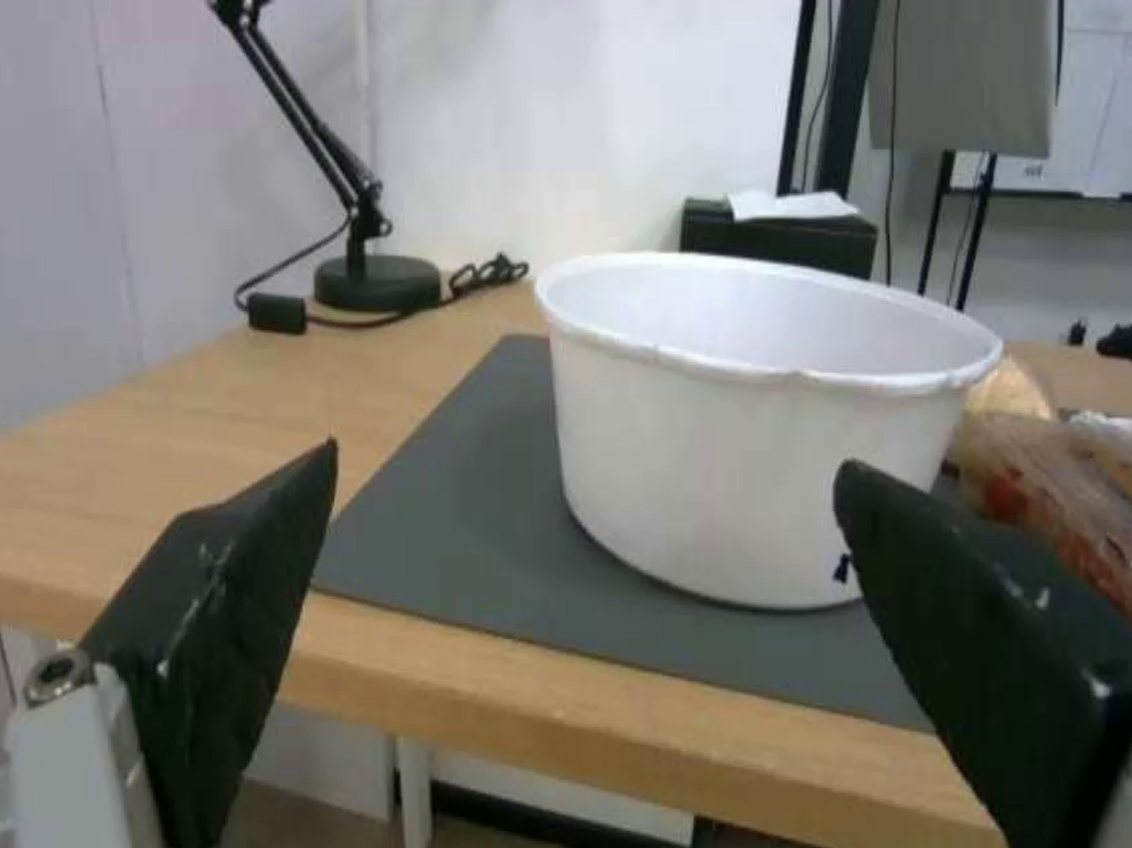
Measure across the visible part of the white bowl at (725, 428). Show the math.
Real size ≈ 17.7 cm
Endpoints: (555, 401), (939, 463)
Apparent size = √((939 - 555)² + (463 - 401)²) = 389 px
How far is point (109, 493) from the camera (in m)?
0.376
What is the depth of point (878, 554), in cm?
10.9
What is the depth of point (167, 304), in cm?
104.7
